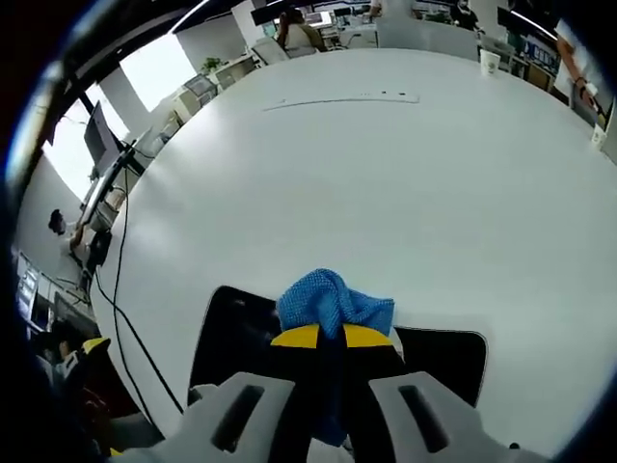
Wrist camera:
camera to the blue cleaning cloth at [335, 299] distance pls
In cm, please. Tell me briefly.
The blue cleaning cloth at [335, 299] is at a depth of 11.4 centimeters.

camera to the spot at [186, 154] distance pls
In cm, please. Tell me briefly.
The spot at [186, 154] is at a depth of 36.2 centimeters.

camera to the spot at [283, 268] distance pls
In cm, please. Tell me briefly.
The spot at [283, 268] is at a depth of 16.4 centimeters.

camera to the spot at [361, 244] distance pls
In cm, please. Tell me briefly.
The spot at [361, 244] is at a depth of 15.9 centimeters.

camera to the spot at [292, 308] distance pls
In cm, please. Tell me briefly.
The spot at [292, 308] is at a depth of 11.3 centimeters.

